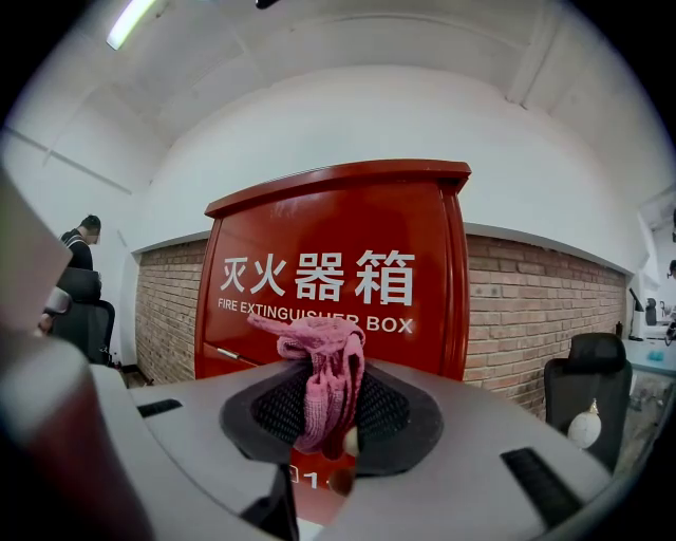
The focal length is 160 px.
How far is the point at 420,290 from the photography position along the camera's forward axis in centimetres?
11.8

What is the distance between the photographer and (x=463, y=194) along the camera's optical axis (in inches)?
18.78

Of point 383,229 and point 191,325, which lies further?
point 191,325

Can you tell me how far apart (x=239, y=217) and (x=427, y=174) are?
22.9 cm

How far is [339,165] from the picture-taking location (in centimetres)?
14.8

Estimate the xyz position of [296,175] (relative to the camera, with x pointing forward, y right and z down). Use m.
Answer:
(0.162, -0.045, -0.117)

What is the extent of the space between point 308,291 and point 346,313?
4.0cm

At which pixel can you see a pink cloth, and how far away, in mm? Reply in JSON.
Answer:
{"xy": [323, 370], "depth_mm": 88}

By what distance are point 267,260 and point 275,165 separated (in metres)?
0.766

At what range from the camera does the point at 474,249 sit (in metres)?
0.558

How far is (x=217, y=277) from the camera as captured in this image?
0.620 feet

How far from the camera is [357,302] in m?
0.130

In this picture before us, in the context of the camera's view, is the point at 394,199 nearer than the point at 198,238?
Yes

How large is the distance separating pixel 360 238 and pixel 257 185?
0.520 ft

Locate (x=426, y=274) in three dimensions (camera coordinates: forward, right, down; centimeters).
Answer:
(11.8, 7.3, -0.3)

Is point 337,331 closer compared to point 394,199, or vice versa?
point 337,331

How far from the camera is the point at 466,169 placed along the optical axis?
0.351 ft

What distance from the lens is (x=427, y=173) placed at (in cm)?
12.1
